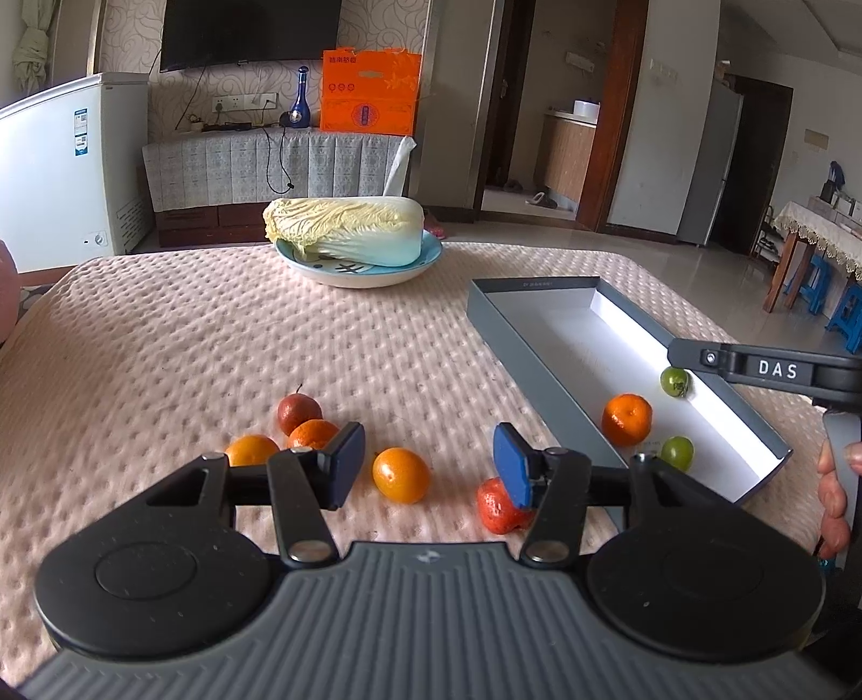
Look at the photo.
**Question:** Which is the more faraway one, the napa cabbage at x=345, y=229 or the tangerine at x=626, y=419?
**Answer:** Between the tangerine at x=626, y=419 and the napa cabbage at x=345, y=229, the one that lies farther from the camera is the napa cabbage.

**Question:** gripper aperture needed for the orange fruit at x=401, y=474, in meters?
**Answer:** The physical width of the orange fruit at x=401, y=474 comes out to 0.033m.

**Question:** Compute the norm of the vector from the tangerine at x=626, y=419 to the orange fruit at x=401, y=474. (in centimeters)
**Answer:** The Euclidean distance from the tangerine at x=626, y=419 to the orange fruit at x=401, y=474 measures 16.3cm.

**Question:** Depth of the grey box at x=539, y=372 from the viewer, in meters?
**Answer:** The camera is separated from the grey box at x=539, y=372 by 0.291m.

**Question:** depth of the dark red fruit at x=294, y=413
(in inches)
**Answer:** From where the picture was taken, the dark red fruit at x=294, y=413 is about 9.4in away.

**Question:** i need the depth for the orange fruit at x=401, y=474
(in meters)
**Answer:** The orange fruit at x=401, y=474 is at a depth of 0.213m.

